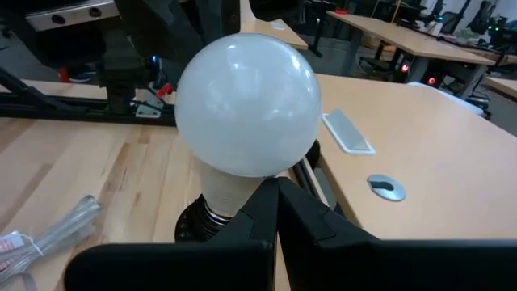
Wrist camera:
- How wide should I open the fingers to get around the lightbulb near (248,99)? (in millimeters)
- Roughly 55 millimetres.
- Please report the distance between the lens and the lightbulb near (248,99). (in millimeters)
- Roughly 88 millimetres.
